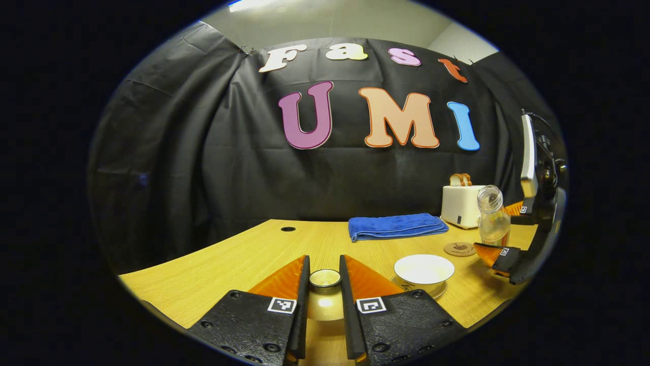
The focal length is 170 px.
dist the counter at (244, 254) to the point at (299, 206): 0.417 meters
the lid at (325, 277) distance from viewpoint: 0.107 meters
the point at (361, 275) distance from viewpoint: 0.104 meters
